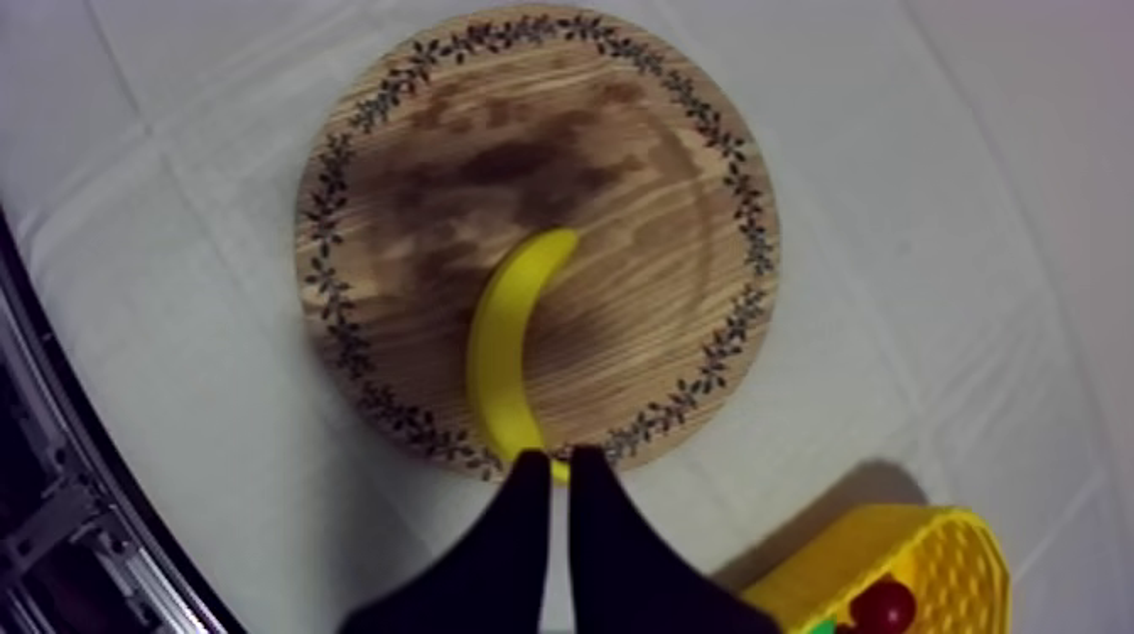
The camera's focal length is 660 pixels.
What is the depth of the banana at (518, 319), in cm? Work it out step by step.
Physical size ≈ 12.0 cm
Opposite edges: (498, 452), (531, 239)
Size in pixels = sqrt((531 - 498)^2 + (452 - 239)^2) = 216 px
Depth = focal length * physical size / size in pixels = 660 * 12.0 / 216 = 36.7 cm
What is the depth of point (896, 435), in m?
0.44
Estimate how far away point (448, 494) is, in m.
0.38
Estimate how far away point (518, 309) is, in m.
0.35
